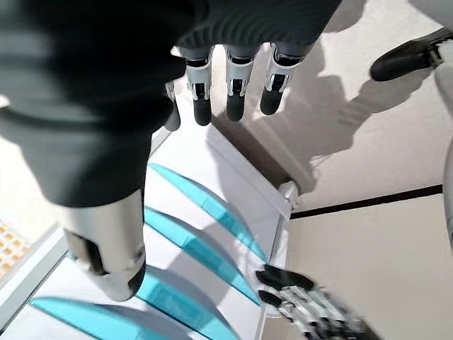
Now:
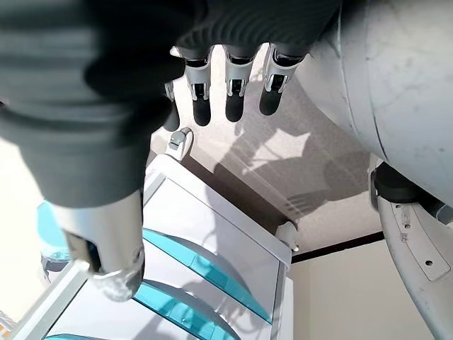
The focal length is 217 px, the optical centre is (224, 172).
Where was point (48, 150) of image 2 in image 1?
on the gripper
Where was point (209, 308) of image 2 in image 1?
[215, 247]
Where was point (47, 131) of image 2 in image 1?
on the gripper
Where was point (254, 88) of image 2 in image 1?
hidden
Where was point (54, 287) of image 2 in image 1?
hidden
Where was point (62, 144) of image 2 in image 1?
on the gripper
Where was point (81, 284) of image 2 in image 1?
hidden
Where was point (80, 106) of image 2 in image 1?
on the gripper
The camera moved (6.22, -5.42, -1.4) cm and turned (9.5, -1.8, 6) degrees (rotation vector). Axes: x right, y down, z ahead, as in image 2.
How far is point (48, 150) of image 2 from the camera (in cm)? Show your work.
In image 1: it moves with the camera, so can't triangulate
Depth ≈ 4.5 cm
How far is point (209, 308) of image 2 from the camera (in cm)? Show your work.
In image 1: (215, 247)
Lens distortion: small
Without the rotation = (215, 247) rotated by (-9.5, 1.8, -6) degrees = (232, 290)
Disparity in x = 232 - 209 = 23 px
Pixels from centre = 232 - 224 = 8 px
Depth = (focal length * move right - pixels from centre * move ahead) / disparity = (217 * 6.22 - 8 * (-1.4)) / 23 = (1349.74 - (-11.2)) / 23 = 1360.94 / 23 = 59.2 cm
